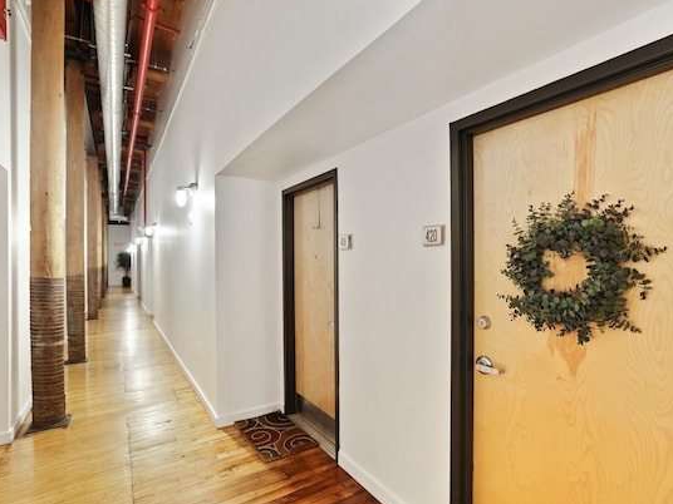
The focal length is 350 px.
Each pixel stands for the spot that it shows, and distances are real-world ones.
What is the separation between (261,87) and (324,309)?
167cm

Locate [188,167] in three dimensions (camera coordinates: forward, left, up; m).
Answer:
(4.21, 1.69, 0.98)

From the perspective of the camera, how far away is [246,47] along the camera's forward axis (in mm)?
2393

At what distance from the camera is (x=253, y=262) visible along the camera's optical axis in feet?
11.1

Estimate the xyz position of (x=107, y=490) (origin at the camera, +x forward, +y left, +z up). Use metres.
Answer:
(2.29, 1.44, -1.51)

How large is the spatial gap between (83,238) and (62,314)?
9.36ft

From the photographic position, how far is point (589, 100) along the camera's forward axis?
1.27 meters

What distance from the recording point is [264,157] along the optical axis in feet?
8.88

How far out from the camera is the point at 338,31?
1.45 metres

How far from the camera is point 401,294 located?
200cm

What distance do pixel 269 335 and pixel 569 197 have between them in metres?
2.82

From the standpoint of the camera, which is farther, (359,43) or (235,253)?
(235,253)

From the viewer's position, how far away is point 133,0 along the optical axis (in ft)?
10.9

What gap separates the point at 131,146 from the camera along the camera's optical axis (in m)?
5.73

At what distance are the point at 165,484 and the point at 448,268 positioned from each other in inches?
89.5

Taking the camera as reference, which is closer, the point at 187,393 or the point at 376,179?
the point at 376,179

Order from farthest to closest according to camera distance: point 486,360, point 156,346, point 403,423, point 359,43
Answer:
point 156,346
point 403,423
point 486,360
point 359,43

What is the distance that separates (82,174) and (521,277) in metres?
6.31

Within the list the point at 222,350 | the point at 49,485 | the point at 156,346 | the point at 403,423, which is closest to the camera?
the point at 403,423

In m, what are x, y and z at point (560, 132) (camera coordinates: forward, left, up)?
(1.35, -0.88, 0.47)

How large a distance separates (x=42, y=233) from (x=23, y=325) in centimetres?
87

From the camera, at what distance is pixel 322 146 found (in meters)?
2.41

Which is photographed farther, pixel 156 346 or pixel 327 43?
pixel 156 346
